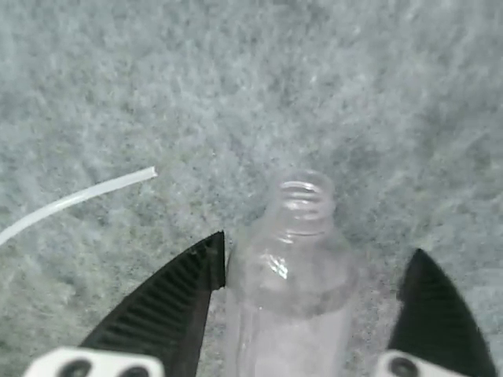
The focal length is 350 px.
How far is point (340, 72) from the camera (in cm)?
11.6
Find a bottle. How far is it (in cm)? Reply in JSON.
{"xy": [292, 275], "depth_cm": 13.0}
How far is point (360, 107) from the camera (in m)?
0.121
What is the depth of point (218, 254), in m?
0.125
